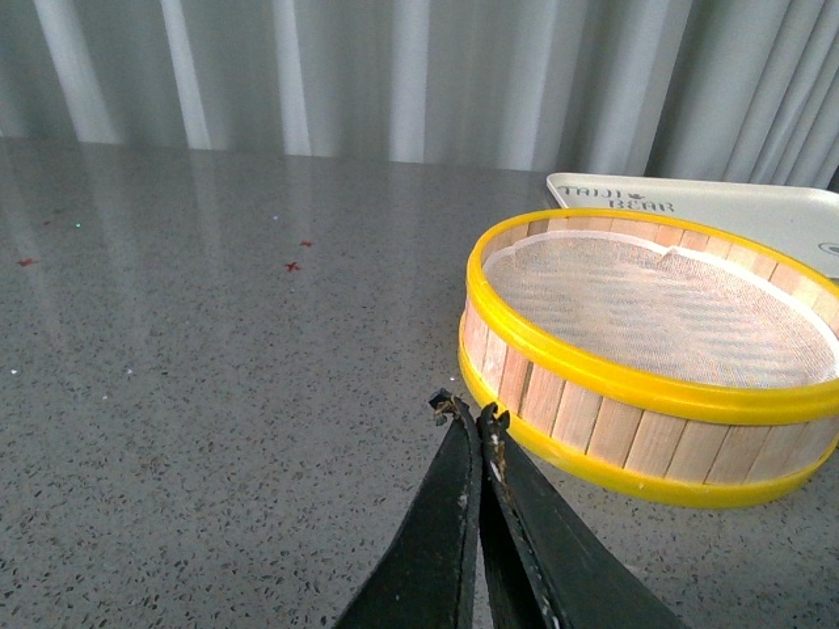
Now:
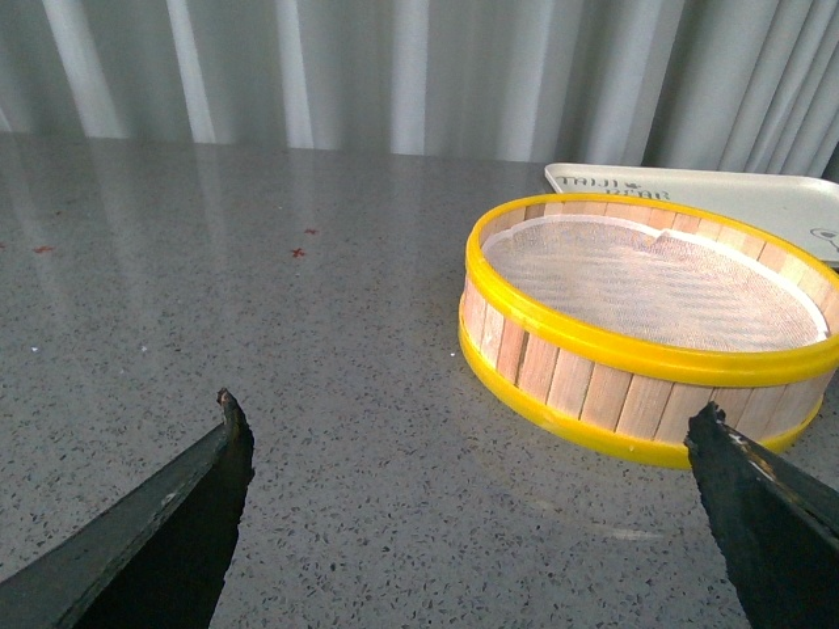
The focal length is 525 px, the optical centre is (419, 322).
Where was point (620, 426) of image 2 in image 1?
[629, 463]
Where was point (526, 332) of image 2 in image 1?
[530, 361]
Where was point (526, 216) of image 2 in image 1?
[529, 232]
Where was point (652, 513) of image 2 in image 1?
[663, 557]
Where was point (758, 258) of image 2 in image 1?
[769, 279]
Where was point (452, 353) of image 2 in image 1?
[452, 377]
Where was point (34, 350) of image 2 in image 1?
[14, 373]
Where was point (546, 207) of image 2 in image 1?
[549, 223]
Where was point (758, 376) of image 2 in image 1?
[777, 414]
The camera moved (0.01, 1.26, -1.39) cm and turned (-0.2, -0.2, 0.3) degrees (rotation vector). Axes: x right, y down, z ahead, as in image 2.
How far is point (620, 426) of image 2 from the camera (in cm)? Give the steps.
In image 1: (629, 463)
Lens distortion: small
Without the rotation = (629, 463) rotated by (0.2, 0.2, -0.3) degrees = (632, 460)
Parallax in y = 460 - 426 = 34 px
Pixels from centre = 460 - 322 = 138 px
Depth = (focal length * move down - pixels from centre * move ahead) / parallax = (525 * 1.26 - 138 * (-1.39)) / 34 = (661.5 - (-191.82)) / 34 = 853.32 / 34 = 25.1 cm
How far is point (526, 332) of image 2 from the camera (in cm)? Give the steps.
In image 1: (530, 361)
Lens distortion: small
Without the rotation = (530, 361) rotated by (0.2, 0.2, -0.3) degrees = (532, 359)
Parallax in y = 359 - 332 = 27 px
Pixels from centre = 359 - 322 = 37 px
Depth = (focal length * move down - pixels from centre * move ahead) / parallax = (525 * 1.26 - 37 * (-1.39)) / 27 = (661.5 - (-51.43)) / 27 = 712.93 / 27 = 26.4 cm
